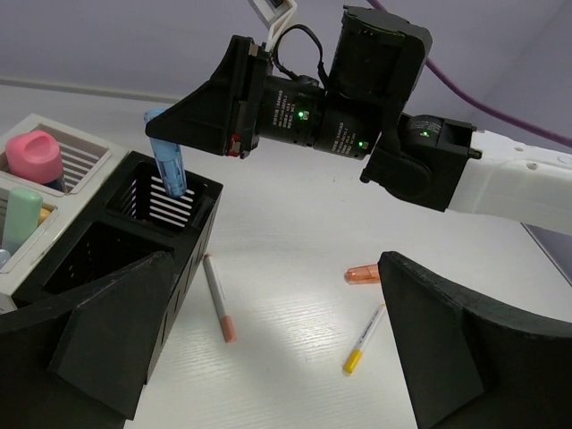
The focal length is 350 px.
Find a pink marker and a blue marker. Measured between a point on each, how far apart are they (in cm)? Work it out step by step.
Pink marker: pixel (32, 152), depth: about 31.0 cm
Blue marker: pixel (167, 152), depth: about 32.7 cm
Difference across the image: about 11.6 cm
Depth difference = 32.7 - 31.0 = 1.7 cm
Total distance = sqrt(difference across the image^2 + depth difference^2) = sqrt(11.6^2 + 1.7^2) = 11.7 cm
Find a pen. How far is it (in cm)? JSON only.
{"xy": [227, 326], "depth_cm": 41.8}
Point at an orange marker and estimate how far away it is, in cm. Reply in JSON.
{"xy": [364, 274], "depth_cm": 53.7}
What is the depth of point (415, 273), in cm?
11.3
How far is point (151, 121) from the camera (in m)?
0.31
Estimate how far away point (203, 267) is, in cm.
46.6
